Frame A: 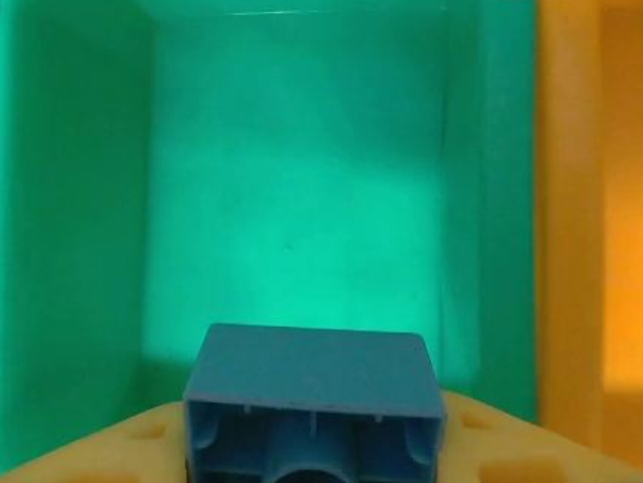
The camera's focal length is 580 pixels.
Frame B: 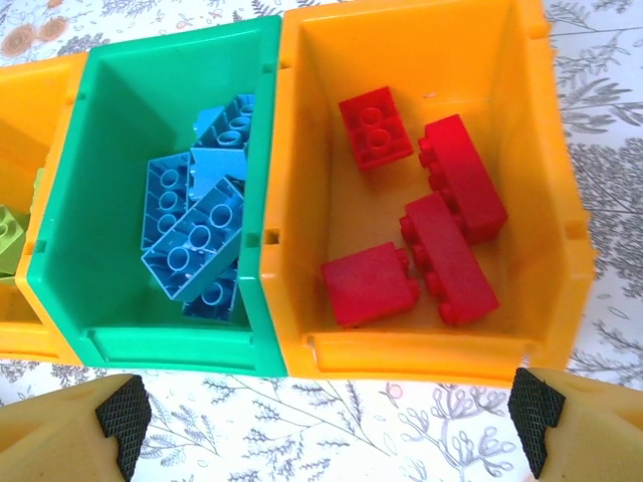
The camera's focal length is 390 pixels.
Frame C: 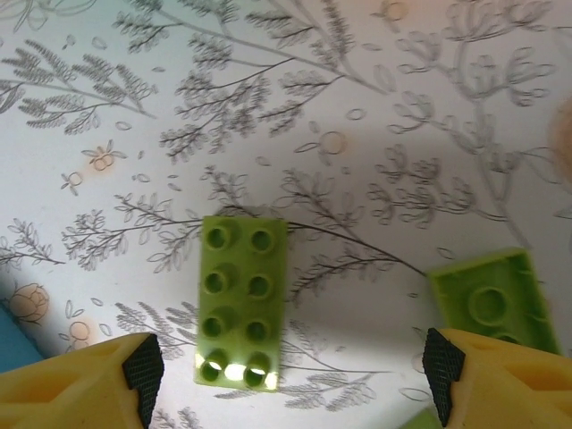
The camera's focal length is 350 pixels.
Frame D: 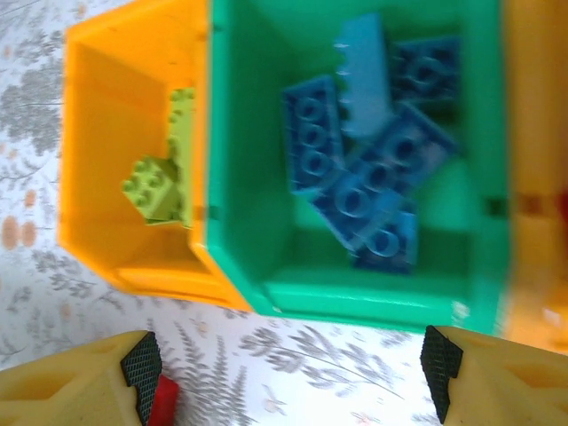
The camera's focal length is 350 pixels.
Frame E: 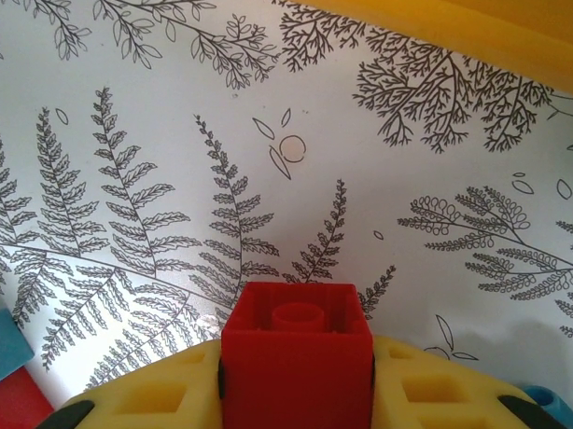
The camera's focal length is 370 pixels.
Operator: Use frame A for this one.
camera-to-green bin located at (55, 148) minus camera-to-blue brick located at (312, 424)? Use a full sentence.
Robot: Relative to the blue brick located at (312, 424), the green bin located at (55, 148) is further back by 2.8 inches.
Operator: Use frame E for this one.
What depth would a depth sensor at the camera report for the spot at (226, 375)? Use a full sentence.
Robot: The range from the camera to the spot at (226, 375) is 3.0 inches.
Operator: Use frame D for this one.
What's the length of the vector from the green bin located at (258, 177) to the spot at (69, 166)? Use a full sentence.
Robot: Measured in 3D, the distance from the green bin located at (258, 177) to the spot at (69, 166) is 5.0 inches.
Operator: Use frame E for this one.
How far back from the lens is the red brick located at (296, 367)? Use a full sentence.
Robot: The distance from the camera to the red brick located at (296, 367) is 3.0 inches.
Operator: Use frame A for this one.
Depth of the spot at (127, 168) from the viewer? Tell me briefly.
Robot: The scene depth at the spot at (127, 168) is 7.1 inches.
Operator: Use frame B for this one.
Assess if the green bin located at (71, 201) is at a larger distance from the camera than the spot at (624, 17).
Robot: No
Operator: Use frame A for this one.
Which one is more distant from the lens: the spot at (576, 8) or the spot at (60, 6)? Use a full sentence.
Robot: Between the spot at (576, 8) and the spot at (60, 6), the one lying at greater depth is the spot at (60, 6).
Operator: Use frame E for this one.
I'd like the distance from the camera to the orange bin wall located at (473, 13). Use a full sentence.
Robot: From where the picture was taken, the orange bin wall located at (473, 13) is about 2.4 inches away.
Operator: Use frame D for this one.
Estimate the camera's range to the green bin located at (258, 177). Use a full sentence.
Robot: From where the picture was taken, the green bin located at (258, 177) is about 7.2 inches away.
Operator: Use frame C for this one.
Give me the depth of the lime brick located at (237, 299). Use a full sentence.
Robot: The depth of the lime brick located at (237, 299) is 4.9 inches.
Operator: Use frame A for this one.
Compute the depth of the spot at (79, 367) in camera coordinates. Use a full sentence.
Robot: Measured from the camera, the spot at (79, 367) is 6.1 inches away.
